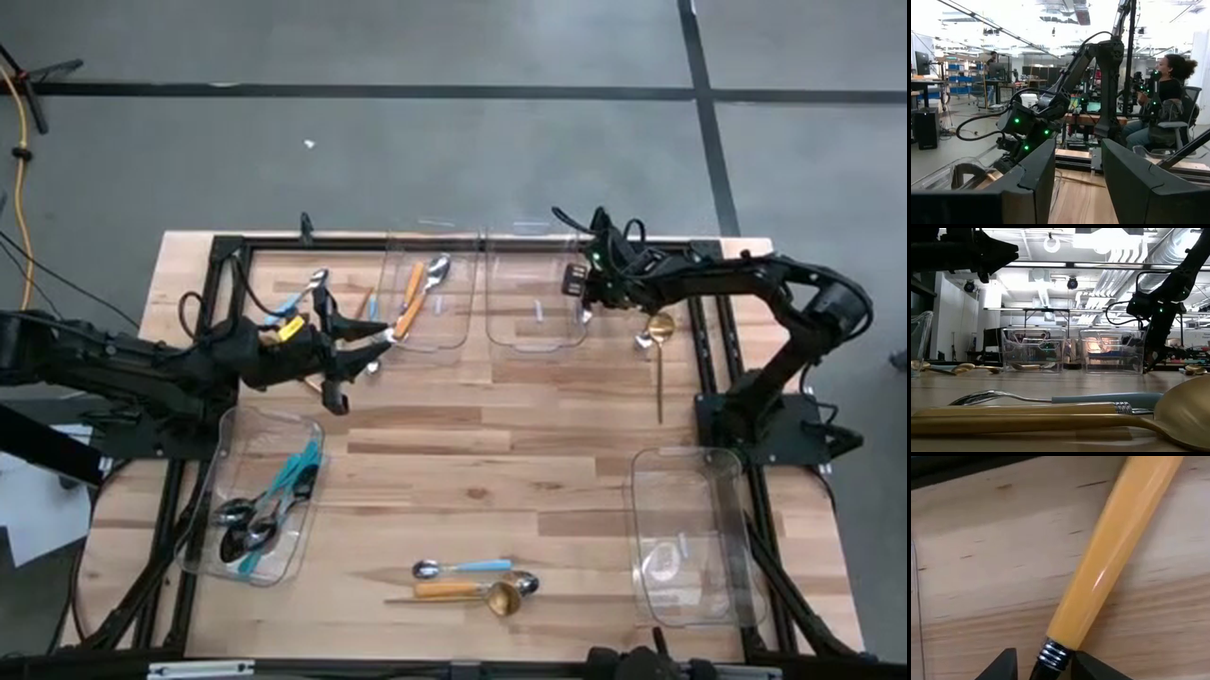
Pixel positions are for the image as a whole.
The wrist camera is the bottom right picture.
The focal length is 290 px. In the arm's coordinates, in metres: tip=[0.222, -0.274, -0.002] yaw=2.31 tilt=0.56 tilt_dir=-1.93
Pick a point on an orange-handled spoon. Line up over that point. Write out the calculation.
Orange-handled spoon: pixel (1112, 556)
Where the gripper would land: (1051, 659)
Error right in the image ≈ 0.023 m
Error up in the image ≈ 0.036 m
Image right, in the arm's axes = (cos(yaw), sin(yaw)) = (cos(2.31), sin(2.31)) = (-0.674, 0.739)
Image up, in the arm's axes = (-sin(yaw), cos(yaw)) = (-0.739, -0.674)
Move = error right × image right + error up × image up = 0.023 × (-0.674, 0.739) + 0.036 × (-0.739, -0.674) = (-0.042, -0.007) m
Target = tip + move = (0.222, -0.274) + (-0.042, -0.007) = (0.180, -0.281) m
Distance to move = √((-0.042)² + (-0.007)²) = 0.043 m
Lined up before the move (within 0.02 m)? 0.043 ≥ 0.02, so no
